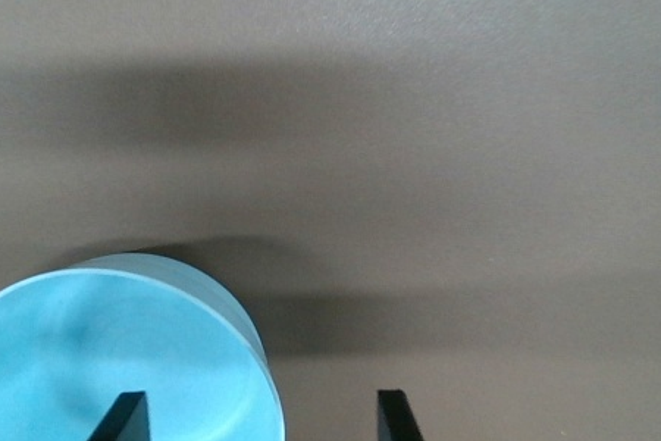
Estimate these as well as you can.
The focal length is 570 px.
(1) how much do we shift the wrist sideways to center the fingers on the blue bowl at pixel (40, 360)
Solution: 3.8 in to the left.
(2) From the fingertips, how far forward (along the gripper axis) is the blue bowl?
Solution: 2.8 in.
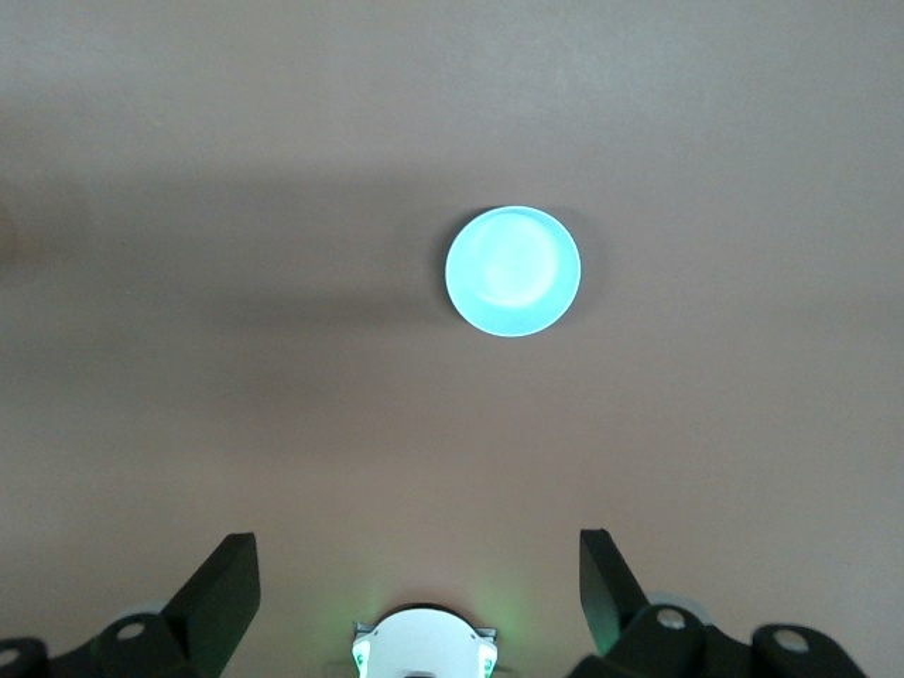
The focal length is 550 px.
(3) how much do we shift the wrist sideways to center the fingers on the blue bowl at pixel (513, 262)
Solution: 2.7 in to the right.
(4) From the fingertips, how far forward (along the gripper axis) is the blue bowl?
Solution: 14.5 in.
